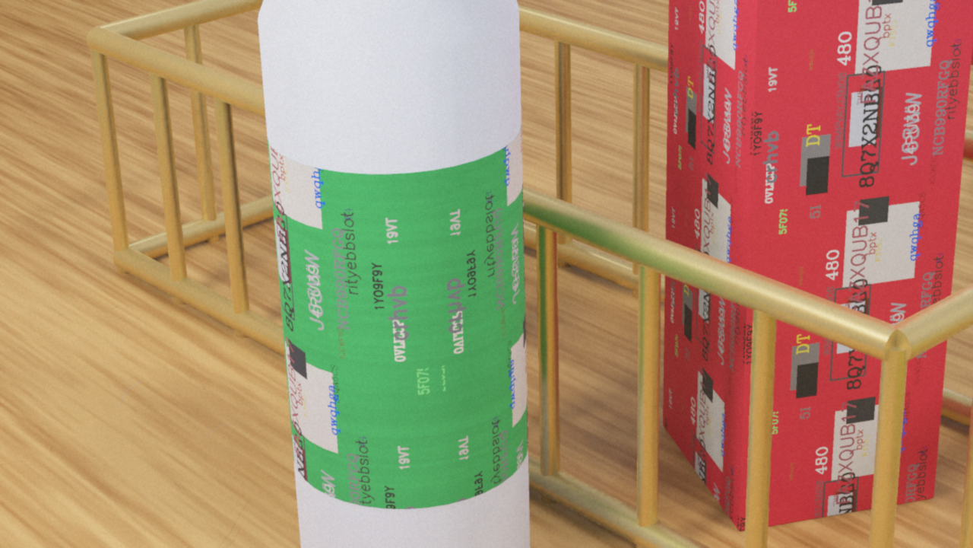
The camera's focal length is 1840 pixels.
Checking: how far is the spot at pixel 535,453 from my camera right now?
26.4 inches.
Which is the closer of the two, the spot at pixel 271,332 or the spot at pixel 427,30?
The spot at pixel 427,30.
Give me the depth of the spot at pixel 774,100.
22.0 inches.
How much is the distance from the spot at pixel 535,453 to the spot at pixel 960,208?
11.8 inches.
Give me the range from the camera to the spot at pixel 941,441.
26.4 inches.
